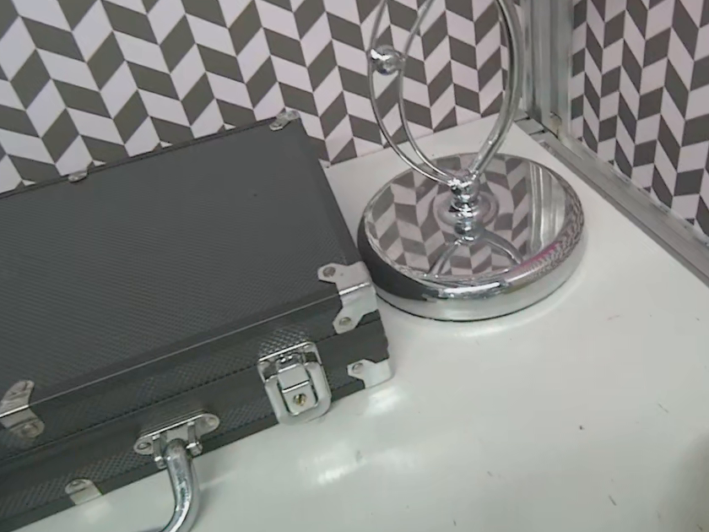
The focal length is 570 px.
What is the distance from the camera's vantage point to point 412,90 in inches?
21.55

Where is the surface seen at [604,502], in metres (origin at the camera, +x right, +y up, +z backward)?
(0.115, -0.100, -0.259)

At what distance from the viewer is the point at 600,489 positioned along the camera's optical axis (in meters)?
0.264

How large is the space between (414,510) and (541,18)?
42.6 cm

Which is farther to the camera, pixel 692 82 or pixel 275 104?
pixel 275 104

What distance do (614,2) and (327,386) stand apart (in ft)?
1.258

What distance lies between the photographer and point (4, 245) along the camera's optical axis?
37.5 centimetres

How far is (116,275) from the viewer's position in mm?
326

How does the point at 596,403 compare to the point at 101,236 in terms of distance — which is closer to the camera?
the point at 596,403

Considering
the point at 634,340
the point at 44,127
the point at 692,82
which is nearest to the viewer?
the point at 634,340

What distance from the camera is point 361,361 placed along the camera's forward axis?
313mm

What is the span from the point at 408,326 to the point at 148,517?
6.74 inches

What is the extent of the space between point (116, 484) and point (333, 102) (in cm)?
35.4

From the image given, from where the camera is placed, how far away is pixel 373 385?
0.328m

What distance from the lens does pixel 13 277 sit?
1.124 ft

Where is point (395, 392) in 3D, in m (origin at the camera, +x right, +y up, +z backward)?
(0.024, -0.066, -0.323)

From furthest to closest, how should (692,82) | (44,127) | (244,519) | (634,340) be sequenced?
(44,127), (692,82), (634,340), (244,519)

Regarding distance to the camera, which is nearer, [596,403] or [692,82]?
[596,403]

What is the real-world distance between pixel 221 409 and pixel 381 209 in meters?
0.190

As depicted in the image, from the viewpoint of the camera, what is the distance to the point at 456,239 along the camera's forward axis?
386mm

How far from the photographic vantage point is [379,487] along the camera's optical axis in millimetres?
281

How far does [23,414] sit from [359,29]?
385 mm

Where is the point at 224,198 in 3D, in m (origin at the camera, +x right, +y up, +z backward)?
(-0.084, 0.042, -0.377)
